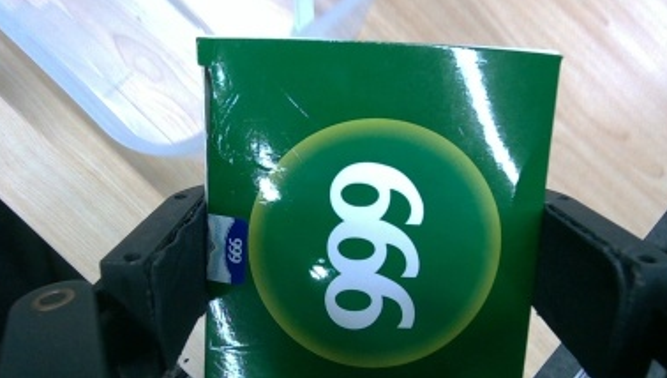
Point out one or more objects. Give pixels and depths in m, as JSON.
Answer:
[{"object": "box", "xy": [378, 225], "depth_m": 0.083}]

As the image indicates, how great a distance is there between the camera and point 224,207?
84 mm

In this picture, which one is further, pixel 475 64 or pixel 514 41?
pixel 514 41

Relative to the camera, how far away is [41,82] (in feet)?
0.847

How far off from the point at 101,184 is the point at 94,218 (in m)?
0.023

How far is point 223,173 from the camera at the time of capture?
8.3cm

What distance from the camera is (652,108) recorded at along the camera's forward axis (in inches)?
12.31

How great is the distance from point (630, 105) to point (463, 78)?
32.0 centimetres

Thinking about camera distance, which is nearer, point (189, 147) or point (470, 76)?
point (470, 76)

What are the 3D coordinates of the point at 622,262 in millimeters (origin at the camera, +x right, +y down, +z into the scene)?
(49, 12, 65)

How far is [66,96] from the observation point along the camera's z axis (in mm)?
260

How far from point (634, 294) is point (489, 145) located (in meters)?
0.035

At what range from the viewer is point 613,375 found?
6.7 centimetres

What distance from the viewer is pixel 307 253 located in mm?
84

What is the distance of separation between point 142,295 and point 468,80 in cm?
7.3

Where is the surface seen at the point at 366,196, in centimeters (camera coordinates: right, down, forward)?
(0.7, 0.2, 8.2)

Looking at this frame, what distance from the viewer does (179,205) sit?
83 mm

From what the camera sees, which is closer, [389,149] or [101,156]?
[389,149]
